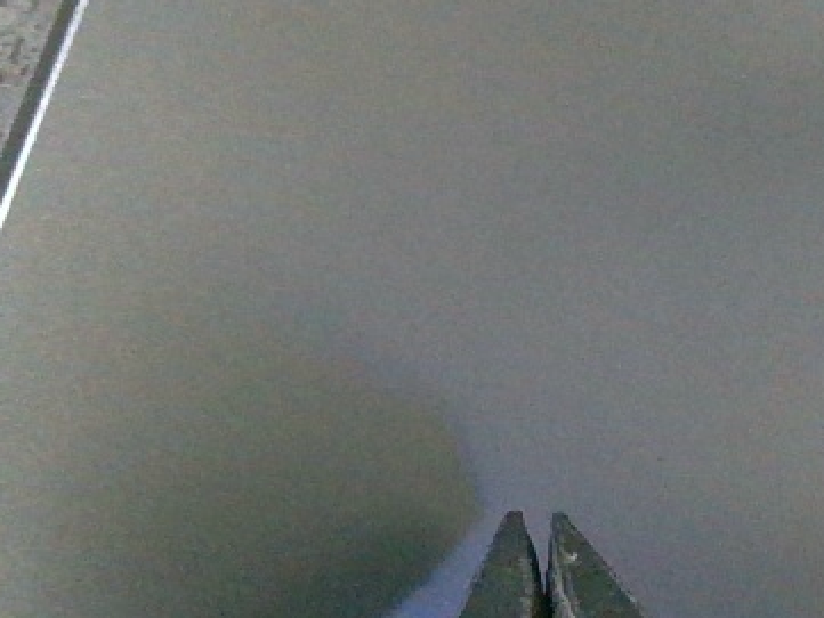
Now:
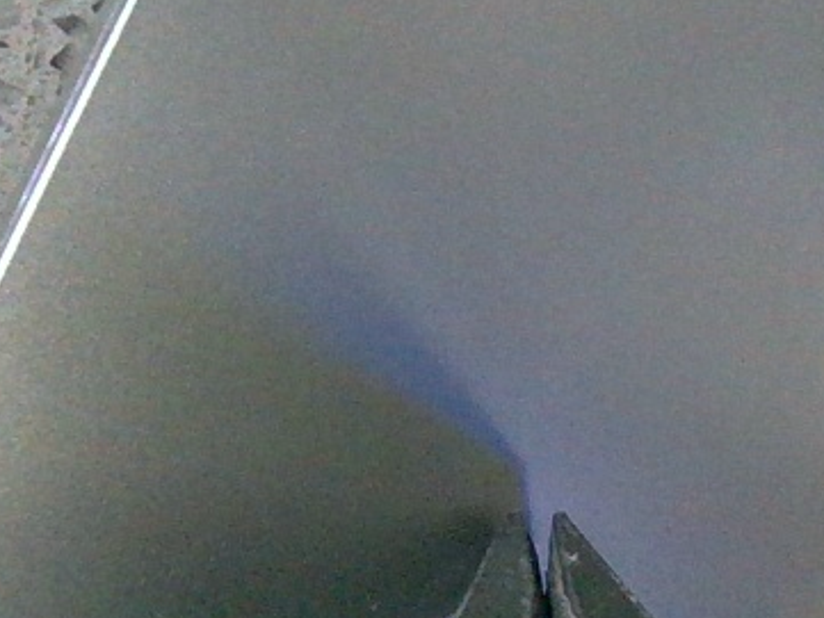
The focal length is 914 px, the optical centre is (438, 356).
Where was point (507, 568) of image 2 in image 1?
on the gripper
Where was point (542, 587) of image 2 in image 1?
on the gripper
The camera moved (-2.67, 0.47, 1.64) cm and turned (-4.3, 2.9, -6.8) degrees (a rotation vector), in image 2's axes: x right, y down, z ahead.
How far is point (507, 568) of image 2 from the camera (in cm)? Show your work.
Same point in image 1: it moves with the camera, so can't triangulate
Estimated depth ~ 8.1 cm
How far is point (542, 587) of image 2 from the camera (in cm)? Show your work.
Same point in image 1: it moves with the camera, so can't triangulate
Estimated depth ~ 8.3 cm
